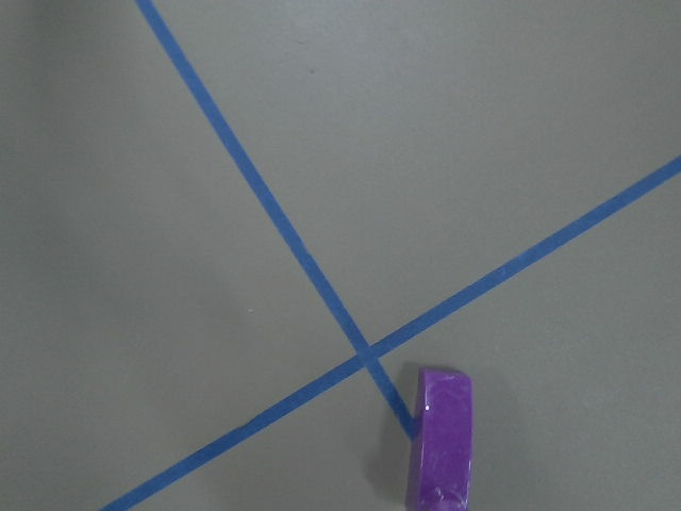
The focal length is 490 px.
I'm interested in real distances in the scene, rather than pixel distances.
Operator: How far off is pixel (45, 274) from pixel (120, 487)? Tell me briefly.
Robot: distance from pixel (120, 487) to pixel (45, 274) is roughly 6.2 in
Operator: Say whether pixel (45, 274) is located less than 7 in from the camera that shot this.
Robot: No.
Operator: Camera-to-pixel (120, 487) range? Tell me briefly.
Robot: From the lens, pixel (120, 487) is about 13.4 in away.
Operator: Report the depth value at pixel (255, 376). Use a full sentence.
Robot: Relative to the camera, pixel (255, 376) sits at a depth of 13.5 in.
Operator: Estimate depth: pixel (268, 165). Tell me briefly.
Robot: Looking through the camera, pixel (268, 165) is about 13.7 in away.
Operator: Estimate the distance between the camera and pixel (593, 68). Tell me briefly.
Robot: Looking through the camera, pixel (593, 68) is about 13.7 in away.
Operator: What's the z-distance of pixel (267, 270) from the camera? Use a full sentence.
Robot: Relative to the camera, pixel (267, 270) sits at a depth of 13.6 in.
